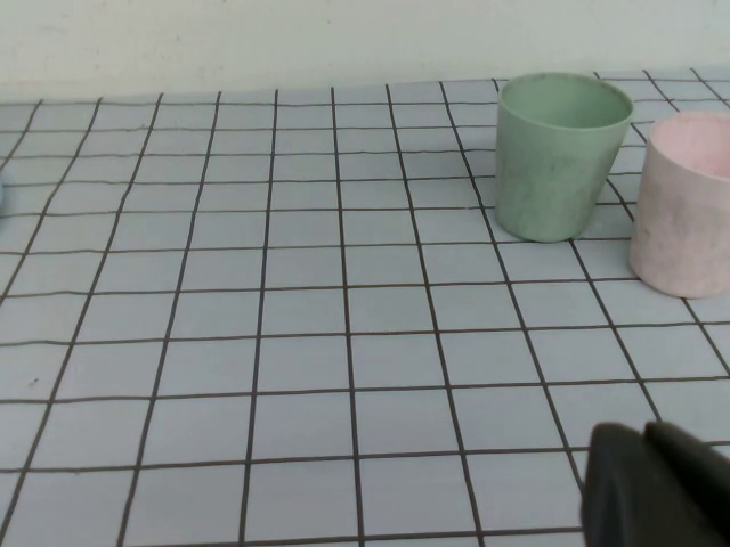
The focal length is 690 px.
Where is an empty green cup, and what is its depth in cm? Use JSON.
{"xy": [559, 153], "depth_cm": 35.8}
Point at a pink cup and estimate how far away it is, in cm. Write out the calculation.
Pixel: (690, 206)
Opposite edges: (679, 114), (679, 296)
Size in the image = 296 − 114 = 182 px
Actual size ≈ 9.6 cm
Distance = focal length × actual size ÷ size in the image = 690 × 9.6 ÷ 182 = 36.4 cm
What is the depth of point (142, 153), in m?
0.46
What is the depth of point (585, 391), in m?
0.32
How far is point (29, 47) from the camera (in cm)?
48.5
